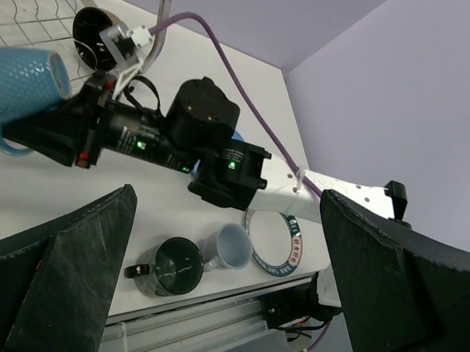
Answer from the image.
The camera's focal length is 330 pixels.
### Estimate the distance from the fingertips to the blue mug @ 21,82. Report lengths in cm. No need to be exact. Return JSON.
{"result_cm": 28}

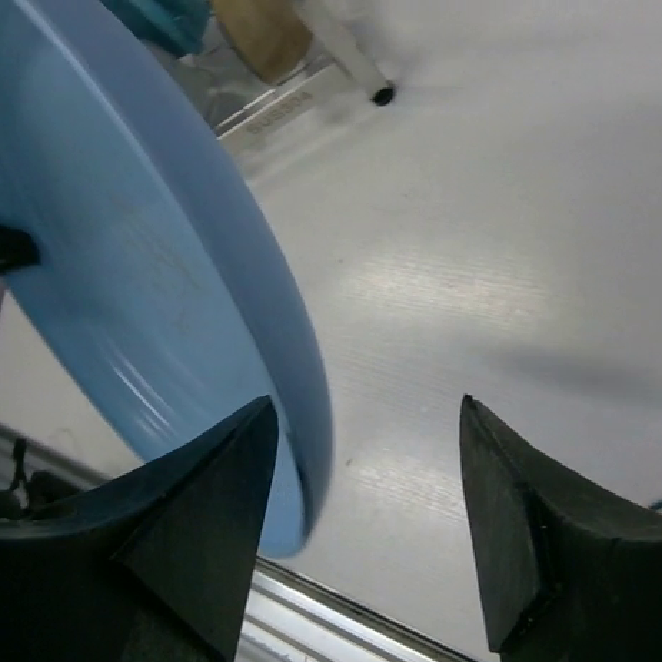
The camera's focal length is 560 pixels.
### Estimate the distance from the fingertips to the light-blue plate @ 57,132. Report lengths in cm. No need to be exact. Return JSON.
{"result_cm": 14}

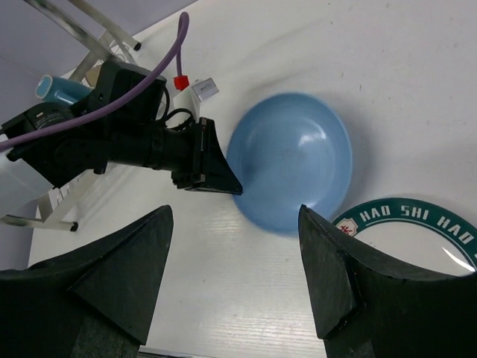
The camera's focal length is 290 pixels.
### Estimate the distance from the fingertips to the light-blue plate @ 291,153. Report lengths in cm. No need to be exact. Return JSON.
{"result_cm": 31}

